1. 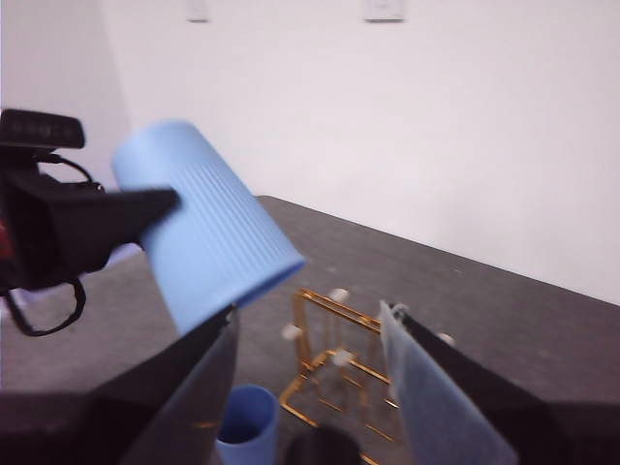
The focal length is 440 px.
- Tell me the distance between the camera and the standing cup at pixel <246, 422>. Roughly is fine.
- Approx. 56 cm
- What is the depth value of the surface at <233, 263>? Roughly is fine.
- Approx. 28 cm
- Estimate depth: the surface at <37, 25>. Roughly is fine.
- Approx. 107 cm
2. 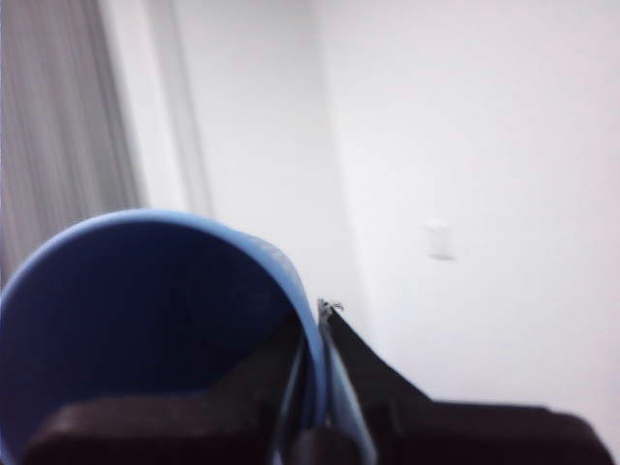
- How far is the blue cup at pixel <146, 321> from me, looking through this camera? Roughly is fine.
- Approx. 17 cm
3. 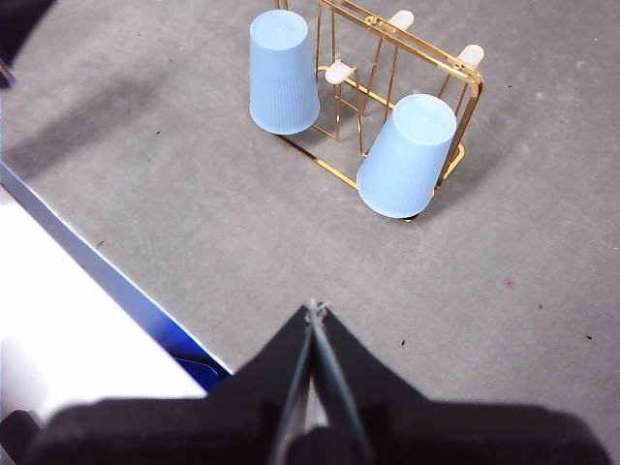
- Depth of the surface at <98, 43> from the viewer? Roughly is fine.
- Approx. 61 cm
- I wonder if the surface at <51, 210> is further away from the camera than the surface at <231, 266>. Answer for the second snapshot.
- Yes
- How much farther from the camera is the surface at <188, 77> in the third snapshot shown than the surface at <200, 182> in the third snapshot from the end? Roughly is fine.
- 28 cm
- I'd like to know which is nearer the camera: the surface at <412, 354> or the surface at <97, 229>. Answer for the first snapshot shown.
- The surface at <412, 354>
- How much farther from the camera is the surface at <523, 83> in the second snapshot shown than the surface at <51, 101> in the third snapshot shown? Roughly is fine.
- 30 cm
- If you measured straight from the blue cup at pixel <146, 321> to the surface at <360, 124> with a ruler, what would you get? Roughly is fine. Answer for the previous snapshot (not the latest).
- Approx. 116 cm
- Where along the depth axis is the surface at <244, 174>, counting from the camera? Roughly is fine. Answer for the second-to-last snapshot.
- Approx. 124 cm
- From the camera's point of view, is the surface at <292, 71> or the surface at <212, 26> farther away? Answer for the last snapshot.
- The surface at <212, 26>
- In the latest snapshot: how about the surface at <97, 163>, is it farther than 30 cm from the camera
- Yes
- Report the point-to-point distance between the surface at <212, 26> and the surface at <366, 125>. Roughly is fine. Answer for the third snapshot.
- Approx. 28 cm
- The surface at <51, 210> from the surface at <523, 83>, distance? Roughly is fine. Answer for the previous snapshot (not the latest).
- Approx. 118 cm
